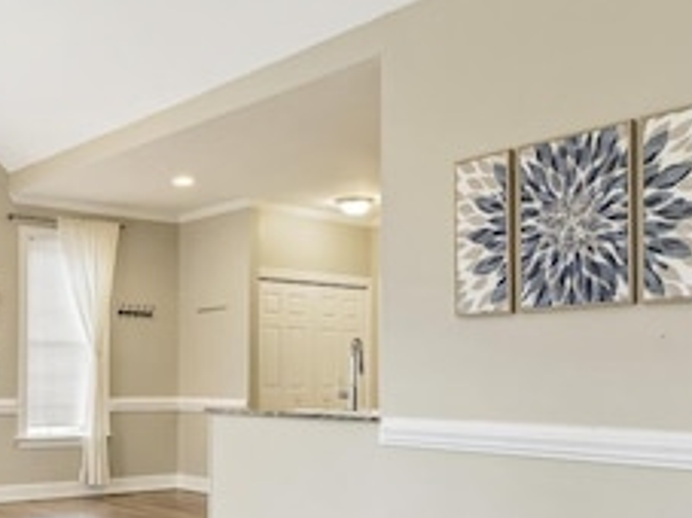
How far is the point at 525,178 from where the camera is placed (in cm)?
414

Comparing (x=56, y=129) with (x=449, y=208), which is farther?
(x=56, y=129)

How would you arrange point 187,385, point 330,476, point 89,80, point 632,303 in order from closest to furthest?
1. point 632,303
2. point 330,476
3. point 89,80
4. point 187,385

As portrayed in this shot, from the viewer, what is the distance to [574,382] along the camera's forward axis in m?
3.93

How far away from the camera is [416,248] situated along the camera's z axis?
4549 millimetres

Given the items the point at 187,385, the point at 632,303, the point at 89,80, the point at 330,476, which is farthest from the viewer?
the point at 187,385

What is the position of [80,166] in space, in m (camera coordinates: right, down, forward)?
(-2.10, -0.74, 7.17)

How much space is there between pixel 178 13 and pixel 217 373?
3995 millimetres

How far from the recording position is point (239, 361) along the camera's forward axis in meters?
8.39

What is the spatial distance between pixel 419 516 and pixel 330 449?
752 mm

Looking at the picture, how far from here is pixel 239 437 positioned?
5.55 m

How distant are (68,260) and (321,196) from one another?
236 centimetres

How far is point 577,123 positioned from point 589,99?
0.32 ft

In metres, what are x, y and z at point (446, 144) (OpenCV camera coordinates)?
(0.41, -0.49, 4.48)

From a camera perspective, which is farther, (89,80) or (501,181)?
(89,80)

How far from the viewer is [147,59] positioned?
19.6ft

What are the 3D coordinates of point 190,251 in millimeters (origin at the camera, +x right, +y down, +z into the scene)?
(-1550, -68, 9040)

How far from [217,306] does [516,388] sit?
494 centimetres

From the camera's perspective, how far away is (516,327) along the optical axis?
4142mm

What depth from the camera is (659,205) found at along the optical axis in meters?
3.77

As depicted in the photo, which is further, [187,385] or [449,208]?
[187,385]

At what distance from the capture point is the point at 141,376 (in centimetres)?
870

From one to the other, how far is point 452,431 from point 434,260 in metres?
0.79
